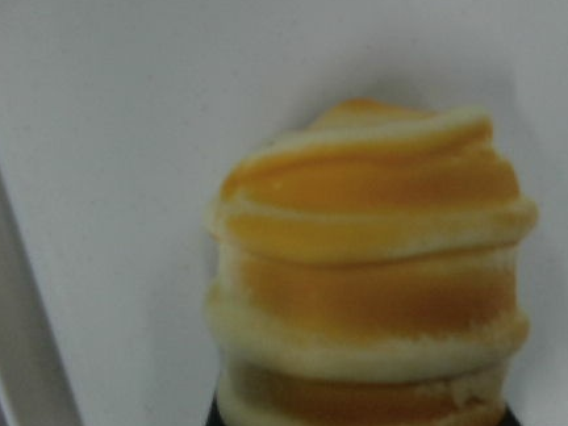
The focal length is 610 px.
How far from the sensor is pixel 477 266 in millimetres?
112

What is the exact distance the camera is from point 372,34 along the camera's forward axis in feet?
0.427

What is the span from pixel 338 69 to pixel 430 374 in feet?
0.216

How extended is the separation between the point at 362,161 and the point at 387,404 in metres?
0.043

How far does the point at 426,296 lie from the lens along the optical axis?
0.355 feet

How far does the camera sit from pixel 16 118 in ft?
0.436

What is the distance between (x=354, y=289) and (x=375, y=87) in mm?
49

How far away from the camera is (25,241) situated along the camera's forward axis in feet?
0.462

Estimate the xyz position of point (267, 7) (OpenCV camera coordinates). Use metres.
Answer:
(-0.004, -0.044, 0.128)

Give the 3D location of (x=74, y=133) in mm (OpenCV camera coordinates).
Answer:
(-46, -17, 134)

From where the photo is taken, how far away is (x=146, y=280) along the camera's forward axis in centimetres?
14.5

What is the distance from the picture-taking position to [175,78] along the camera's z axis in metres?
0.132

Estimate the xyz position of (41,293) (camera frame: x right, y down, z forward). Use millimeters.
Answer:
(-56, 19, 145)

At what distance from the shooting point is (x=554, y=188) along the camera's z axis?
0.463ft

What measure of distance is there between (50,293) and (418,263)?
0.087 m

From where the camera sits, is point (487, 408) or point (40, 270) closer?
point (487, 408)

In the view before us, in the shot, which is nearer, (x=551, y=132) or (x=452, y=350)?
(x=452, y=350)

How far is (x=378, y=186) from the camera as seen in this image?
108 mm

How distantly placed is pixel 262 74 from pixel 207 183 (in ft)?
0.090

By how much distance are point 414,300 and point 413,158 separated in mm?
25

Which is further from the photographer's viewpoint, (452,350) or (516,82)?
(516,82)
